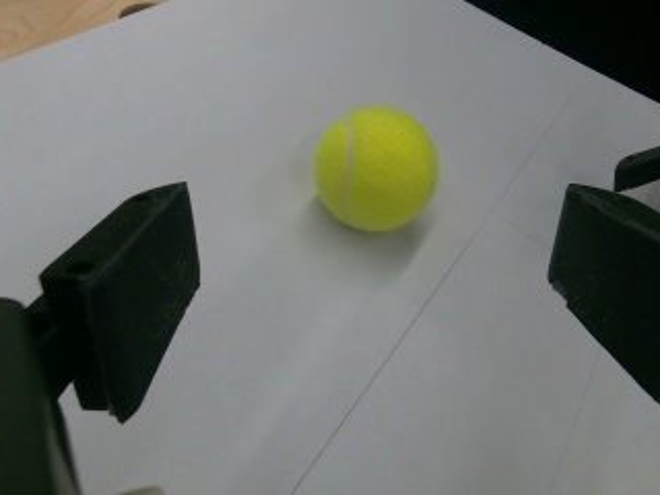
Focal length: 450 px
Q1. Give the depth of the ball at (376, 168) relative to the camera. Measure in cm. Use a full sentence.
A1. The camera is separated from the ball at (376, 168) by 21.5 centimeters.

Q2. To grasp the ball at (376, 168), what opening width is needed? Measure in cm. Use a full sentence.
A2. From the image, the width of the ball at (376, 168) is estimated at 6.4 centimeters.

